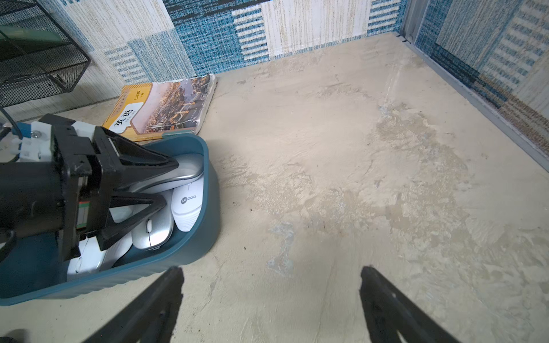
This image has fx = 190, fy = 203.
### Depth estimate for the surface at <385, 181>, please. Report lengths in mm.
252 mm

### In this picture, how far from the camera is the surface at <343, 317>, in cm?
18.3 cm

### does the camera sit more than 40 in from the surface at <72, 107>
nope

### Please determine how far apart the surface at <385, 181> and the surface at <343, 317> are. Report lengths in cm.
15.8 cm

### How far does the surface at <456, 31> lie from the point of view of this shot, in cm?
38.4 cm

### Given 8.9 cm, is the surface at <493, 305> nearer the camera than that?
nope

